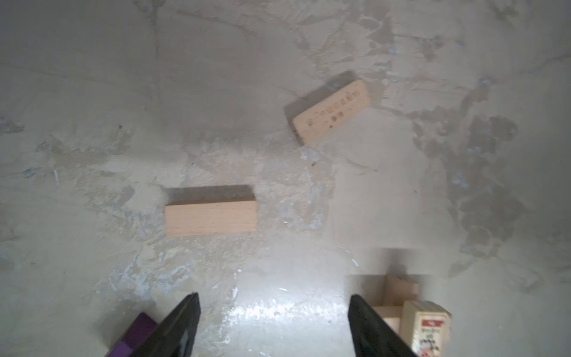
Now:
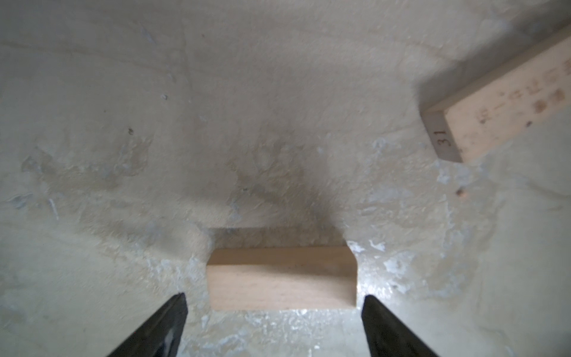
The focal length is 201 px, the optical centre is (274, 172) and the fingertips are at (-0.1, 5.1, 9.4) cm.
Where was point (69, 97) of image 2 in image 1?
[80, 105]
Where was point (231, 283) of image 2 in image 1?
[180, 217]
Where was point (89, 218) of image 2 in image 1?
[82, 183]
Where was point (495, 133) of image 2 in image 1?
[316, 130]
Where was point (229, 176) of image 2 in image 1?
[182, 155]
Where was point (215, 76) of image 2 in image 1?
[176, 98]
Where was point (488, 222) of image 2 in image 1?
[330, 182]
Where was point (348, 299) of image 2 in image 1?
[255, 224]
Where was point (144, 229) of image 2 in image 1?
[122, 190]
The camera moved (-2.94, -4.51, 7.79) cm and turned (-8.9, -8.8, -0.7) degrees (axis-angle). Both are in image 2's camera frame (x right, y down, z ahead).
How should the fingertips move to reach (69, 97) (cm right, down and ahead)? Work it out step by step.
In image 1: (80, 105)
Lens distortion: small
Corrected for the turn = (80, 105) rotated by (8.9, 8.8, 0.7) degrees = (124, 77)
Shift in x = 124 - 69 = 55 px
Pixels from centre = 124 - 274 = -150 px
Depth = (focal length * move right - pixels from centre * move ahead) / shift = (201 * (-2.94) - (-150) * 7.79) / 55 = (-590.94 - (-1168.5)) / 55 = 577.56 / 55 = 10.5 cm
Right of the camera ~ -10.8 cm
Down from the camera ~ -3.7 cm
Offset = (right, down, depth) - fingertips = (-10.8, -3.7, 10.5) - (-0.1, 5.1, 9.4) = (-10.7, -8.8, 1.1) cm
Is that point where the fingertips would close? no
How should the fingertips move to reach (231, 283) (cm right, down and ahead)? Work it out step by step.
In image 1: (180, 217)
Lens distortion: small
Corrected for the turn = (180, 217) rotated by (8.9, 8.8, 0.7) degrees = (217, 183)
Shift in y = 183 - 283 = -100 px
Pixels from centre = 183 - 172 = 11 px
Depth = (focal length * move down - pixels from centre * move ahead) / shift = (201 * (-4.51) - 11 * 7.79) / (-100) = (-906.51 - 85.69) / (-100) = -992.2 / (-100) = 9.9 cm
Right of the camera ~ -2.1 cm
Down from the camera ~ 5.2 cm
Offset = (right, down, depth) - fingertips = (-2.1, 5.2, 9.9) - (-0.1, 5.1, 9.4) = (-2.0, 0.1, 0.5) cm
Is that point where the fingertips would close? maybe
